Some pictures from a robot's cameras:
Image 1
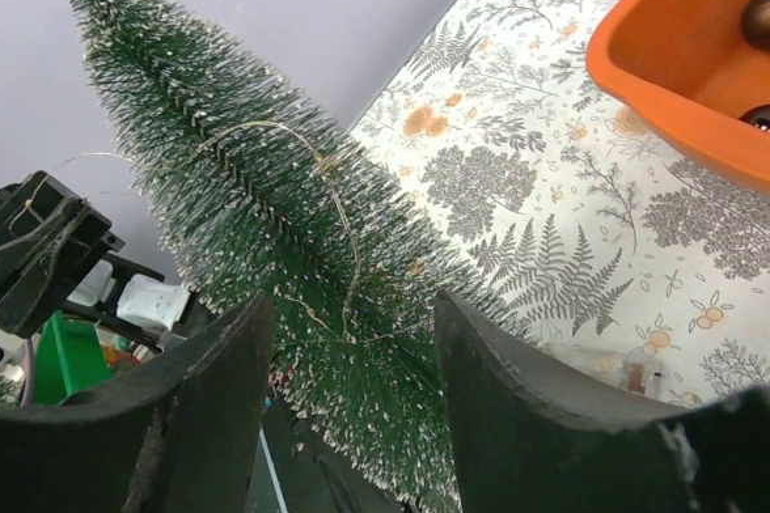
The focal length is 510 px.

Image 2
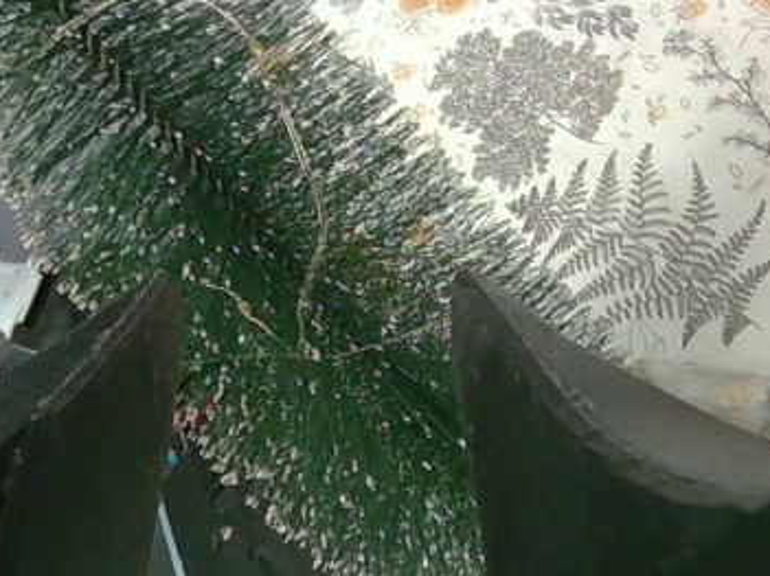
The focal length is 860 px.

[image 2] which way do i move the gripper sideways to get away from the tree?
Right
